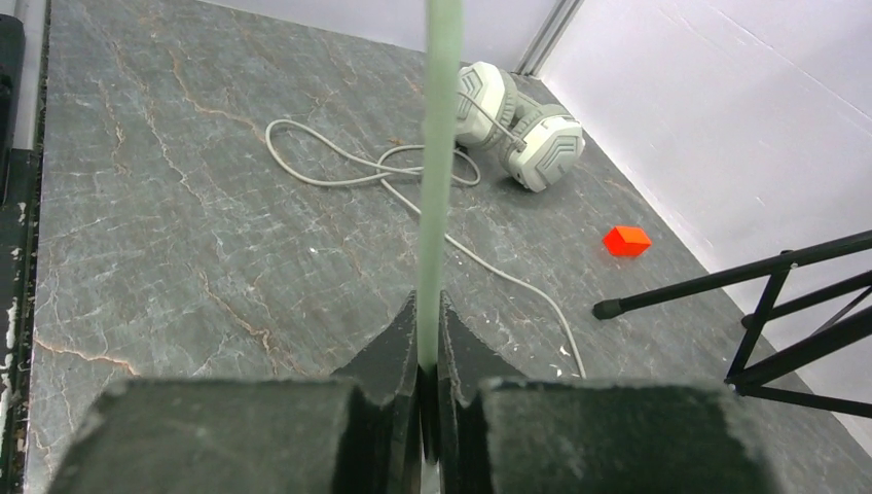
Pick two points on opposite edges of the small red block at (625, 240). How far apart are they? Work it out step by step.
True size ≈ 5.6 cm
Edges: (604, 240), (650, 240)
Size in pixels = 650 − 604 = 46 px
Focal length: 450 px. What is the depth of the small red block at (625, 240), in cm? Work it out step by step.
Depth = focal length × true size ÷ size in pixels = 450 × 5.6 ÷ 46 = 54.8 cm
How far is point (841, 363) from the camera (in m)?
0.52
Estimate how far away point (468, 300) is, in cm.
37.7
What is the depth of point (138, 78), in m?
0.38
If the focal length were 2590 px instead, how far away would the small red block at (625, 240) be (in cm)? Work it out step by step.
Depth = focal length × true size ÷ size in pixels = 2590 × 5.6 ÷ 46 = 315.3 cm
